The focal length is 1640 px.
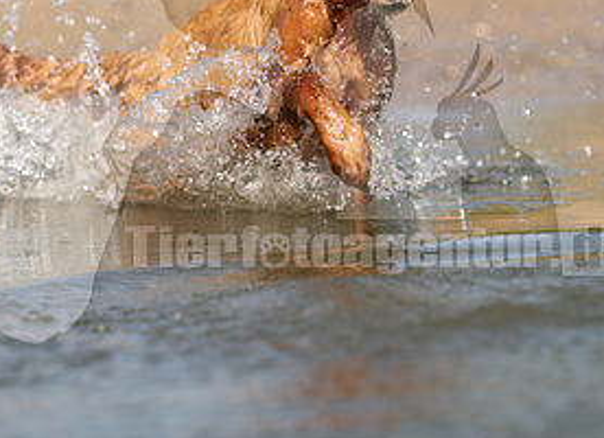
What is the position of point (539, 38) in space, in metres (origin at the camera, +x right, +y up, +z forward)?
(1.22, 0.92, 8.39)

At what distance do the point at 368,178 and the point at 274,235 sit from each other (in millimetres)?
416

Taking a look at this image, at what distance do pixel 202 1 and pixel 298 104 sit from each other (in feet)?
6.29

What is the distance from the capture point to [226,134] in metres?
5.24

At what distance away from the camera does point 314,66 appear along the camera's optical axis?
5036mm

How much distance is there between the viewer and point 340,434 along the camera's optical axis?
2.74 m

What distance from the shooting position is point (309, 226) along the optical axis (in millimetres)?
4702

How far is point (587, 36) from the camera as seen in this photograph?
8426 mm

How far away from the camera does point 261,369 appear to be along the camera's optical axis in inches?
123

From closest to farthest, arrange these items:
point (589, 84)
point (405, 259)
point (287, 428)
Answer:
point (287, 428), point (405, 259), point (589, 84)

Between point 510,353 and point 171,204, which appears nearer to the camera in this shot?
point 510,353

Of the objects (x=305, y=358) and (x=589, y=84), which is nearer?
(x=305, y=358)

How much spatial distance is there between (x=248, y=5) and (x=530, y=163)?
1216 millimetres

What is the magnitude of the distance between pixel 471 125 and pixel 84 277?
2.40 m

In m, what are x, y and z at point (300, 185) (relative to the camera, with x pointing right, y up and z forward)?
(0.00, 0.10, 5.04)

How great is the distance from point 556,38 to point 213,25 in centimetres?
333

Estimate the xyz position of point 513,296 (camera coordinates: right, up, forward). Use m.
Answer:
(0.45, -0.16, 3.52)

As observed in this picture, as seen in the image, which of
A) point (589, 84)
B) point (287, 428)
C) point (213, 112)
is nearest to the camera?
point (287, 428)

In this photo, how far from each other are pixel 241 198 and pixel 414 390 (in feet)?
7.53

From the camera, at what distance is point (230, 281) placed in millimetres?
3903

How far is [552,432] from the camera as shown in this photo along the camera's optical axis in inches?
107

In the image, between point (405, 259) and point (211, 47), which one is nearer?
point (405, 259)

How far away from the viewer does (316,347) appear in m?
3.25
